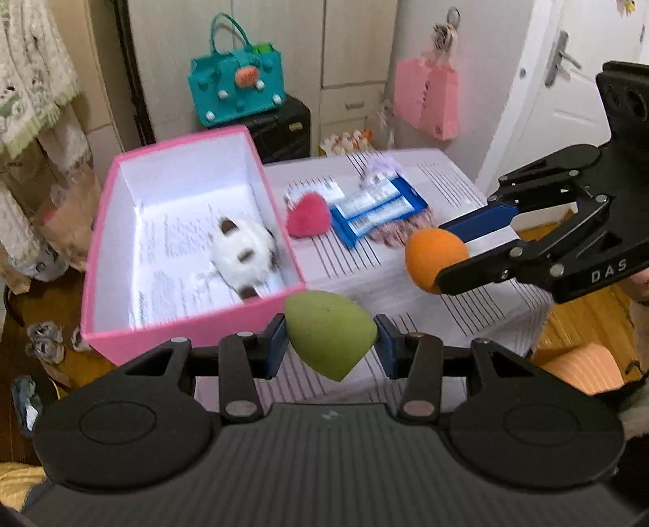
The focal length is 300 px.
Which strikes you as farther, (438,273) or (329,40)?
(329,40)

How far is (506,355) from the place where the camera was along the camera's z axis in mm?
77

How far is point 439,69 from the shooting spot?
0.85m

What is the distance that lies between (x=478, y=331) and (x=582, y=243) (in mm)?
250

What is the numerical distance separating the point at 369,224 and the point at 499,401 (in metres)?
0.34

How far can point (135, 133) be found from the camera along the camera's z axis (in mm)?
1055

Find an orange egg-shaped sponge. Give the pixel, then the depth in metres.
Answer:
(430,251), 0.173 metres

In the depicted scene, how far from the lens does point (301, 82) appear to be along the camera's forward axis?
106.3 cm

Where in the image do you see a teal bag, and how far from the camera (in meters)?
(235,85), 0.783 meters

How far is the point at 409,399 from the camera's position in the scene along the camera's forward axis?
61 mm

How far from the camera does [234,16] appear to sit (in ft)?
2.45

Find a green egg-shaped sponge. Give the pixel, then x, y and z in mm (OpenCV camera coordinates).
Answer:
(325, 328), at (-1, 34, 130)

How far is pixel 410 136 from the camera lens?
119.5cm

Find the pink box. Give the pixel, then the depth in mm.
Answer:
[191, 328], 213 mm

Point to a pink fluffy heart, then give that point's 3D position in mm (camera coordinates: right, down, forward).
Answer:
[308, 215], at (-23, -45, 388)

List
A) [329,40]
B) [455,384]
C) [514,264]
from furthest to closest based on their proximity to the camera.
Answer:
[329,40]
[455,384]
[514,264]

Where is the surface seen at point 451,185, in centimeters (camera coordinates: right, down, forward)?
(22.7, -11.8, 51.1)

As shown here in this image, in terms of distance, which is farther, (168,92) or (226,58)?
(168,92)

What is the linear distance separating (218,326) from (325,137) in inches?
49.18

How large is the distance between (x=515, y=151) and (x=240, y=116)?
0.95m

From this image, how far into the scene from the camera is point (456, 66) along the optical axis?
838 mm

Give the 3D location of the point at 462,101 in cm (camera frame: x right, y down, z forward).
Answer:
(46.6, -51.6, 87.9)
